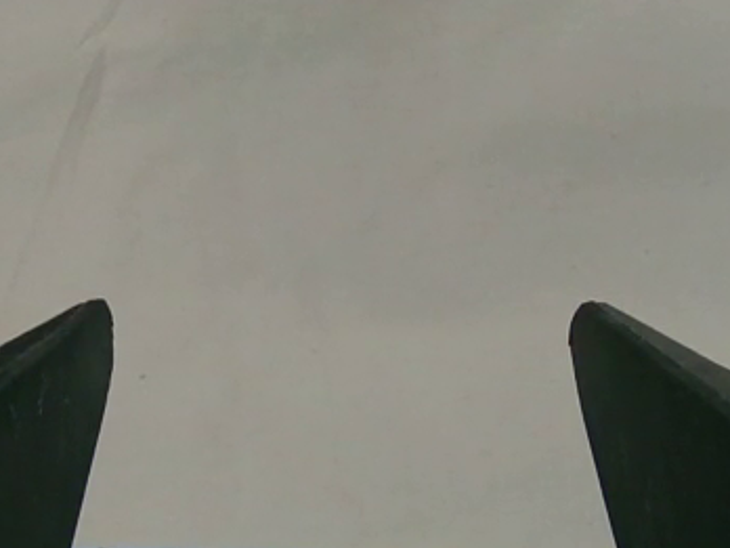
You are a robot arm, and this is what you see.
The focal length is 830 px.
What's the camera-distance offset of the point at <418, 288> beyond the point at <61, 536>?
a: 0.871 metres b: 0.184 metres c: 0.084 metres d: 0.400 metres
b
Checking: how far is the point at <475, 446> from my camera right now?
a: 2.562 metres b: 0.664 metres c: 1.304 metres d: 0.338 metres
d
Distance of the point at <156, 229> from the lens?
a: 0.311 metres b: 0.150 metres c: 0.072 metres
a
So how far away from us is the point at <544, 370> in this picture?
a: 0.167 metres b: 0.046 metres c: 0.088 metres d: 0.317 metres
d
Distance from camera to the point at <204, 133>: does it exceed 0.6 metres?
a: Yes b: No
b
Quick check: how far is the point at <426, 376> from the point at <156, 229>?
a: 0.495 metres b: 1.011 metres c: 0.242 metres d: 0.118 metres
d
